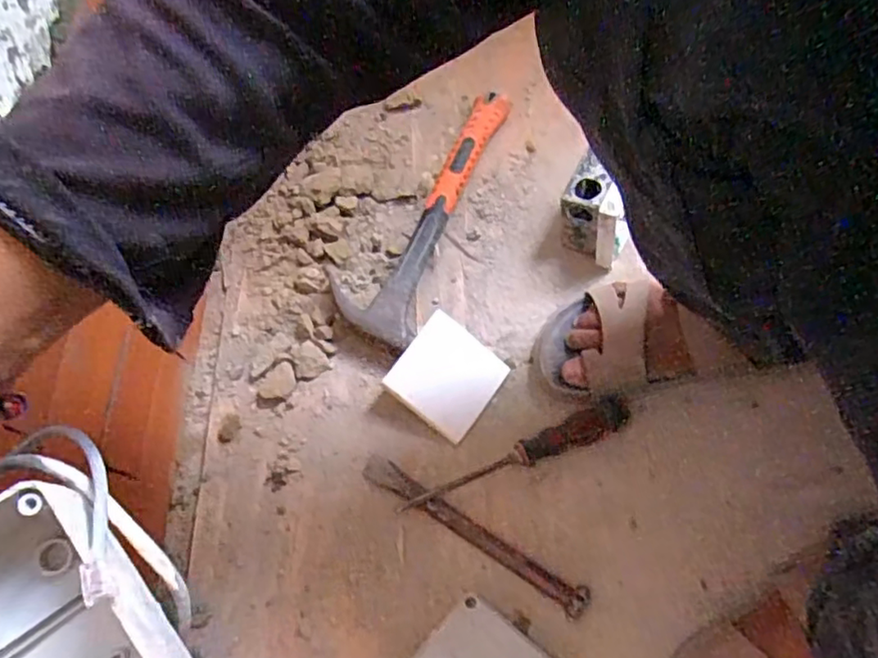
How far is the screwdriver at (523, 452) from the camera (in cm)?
53.4
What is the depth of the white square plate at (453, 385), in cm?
56.0
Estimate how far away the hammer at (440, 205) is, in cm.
63.4
